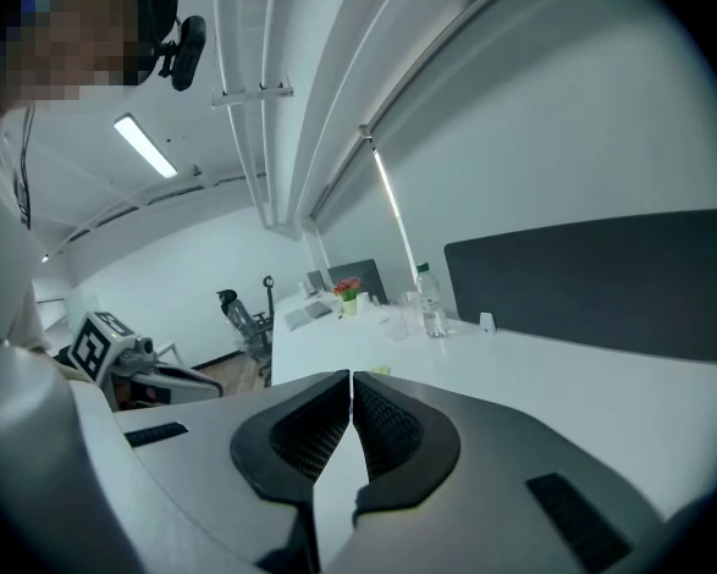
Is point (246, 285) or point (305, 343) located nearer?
point (305, 343)

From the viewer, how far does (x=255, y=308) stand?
297.7 centimetres

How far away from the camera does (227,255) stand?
276.5 centimetres

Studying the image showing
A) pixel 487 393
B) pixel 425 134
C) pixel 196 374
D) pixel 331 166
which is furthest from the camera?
pixel 331 166

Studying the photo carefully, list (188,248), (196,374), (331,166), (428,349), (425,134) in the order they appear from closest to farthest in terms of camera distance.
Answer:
(196,374) → (428,349) → (425,134) → (331,166) → (188,248)

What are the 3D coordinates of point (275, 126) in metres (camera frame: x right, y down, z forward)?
(-0.529, -1.039, 0.897)

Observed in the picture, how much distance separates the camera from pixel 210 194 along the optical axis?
8.489 ft

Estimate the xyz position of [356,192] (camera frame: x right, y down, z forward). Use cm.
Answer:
(-1.5, -73.4, 133.4)

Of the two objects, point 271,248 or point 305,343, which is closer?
point 305,343

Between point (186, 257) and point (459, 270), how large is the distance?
12.510 feet

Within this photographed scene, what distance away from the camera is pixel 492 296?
1.316 ft

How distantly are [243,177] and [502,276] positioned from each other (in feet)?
13.290

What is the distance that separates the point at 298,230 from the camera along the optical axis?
111.74 inches

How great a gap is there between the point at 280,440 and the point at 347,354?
1.860 ft

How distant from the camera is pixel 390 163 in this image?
0.909 m

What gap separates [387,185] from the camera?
100.3 cm

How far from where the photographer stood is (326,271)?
2677mm

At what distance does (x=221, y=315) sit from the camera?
2735 mm

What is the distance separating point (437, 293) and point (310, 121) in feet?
4.278

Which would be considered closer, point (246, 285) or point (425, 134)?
point (425, 134)

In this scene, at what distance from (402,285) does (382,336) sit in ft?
2.220

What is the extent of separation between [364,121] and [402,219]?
2.112 ft

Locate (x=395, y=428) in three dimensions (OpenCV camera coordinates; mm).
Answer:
(15, 58, 65)
